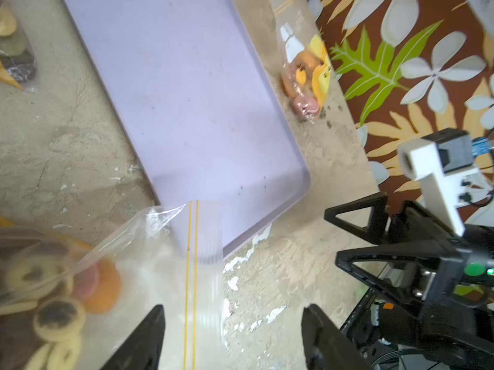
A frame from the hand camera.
Operator: the yellow zip strip at x=190, y=201 less than 0.082 meters from the end effector fingertips
(Y/N)
Robot: N
Operator: tool tip to the lilac tray at x=173, y=55, in tool frame
Robot: 0.084 meters left, 0.111 meters up, 0.281 meters forward
Operator: Q: how far are the fingertips from the ziploc bag at x=36, y=305?
Robot: ~0.148 meters
